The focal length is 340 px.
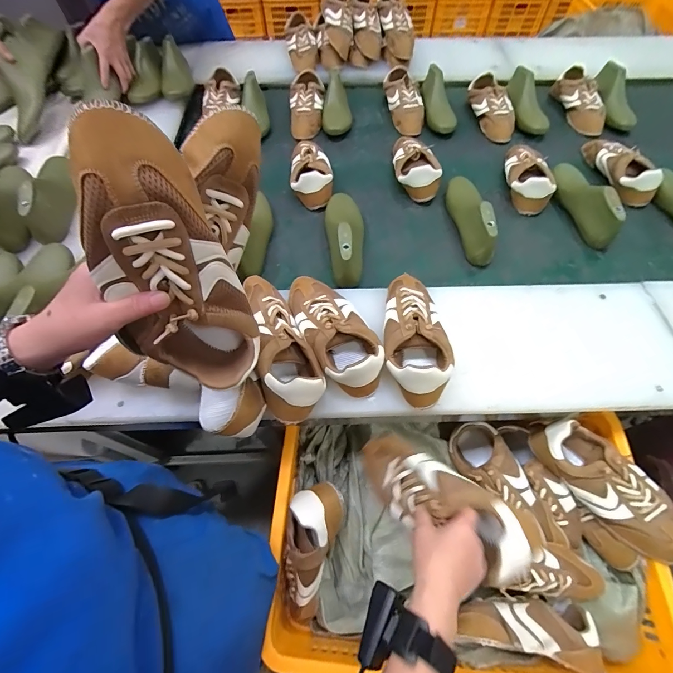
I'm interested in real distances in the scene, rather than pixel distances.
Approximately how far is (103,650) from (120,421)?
1.439 ft

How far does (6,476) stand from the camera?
0.19 meters

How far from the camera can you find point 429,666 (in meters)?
0.29

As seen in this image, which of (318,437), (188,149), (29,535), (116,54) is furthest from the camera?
(116,54)

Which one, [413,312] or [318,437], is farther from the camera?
[318,437]

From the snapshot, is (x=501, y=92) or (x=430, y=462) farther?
(x=501, y=92)

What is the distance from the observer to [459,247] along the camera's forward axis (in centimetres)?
78.2

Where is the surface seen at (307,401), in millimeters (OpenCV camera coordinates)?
(-40, 92, 483)

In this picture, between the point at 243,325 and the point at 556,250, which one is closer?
the point at 243,325

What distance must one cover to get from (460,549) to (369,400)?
0.23 m

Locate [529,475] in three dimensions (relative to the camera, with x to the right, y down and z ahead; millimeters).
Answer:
(334, 240, 594)

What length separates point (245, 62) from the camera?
1184mm

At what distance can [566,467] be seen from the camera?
55.8cm

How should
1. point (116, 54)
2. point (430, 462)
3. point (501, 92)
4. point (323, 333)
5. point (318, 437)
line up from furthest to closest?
point (501, 92), point (116, 54), point (318, 437), point (323, 333), point (430, 462)

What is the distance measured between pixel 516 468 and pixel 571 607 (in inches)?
8.64

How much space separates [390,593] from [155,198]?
431 millimetres

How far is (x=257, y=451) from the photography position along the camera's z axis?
116.0 cm

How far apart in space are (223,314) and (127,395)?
0.34 metres

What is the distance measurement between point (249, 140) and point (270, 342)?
0.862ft

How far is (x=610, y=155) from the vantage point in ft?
2.85

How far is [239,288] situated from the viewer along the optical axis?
33.2 cm

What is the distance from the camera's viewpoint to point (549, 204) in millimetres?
838

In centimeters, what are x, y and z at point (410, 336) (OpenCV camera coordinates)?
(11.5, 0.0, 53.4)
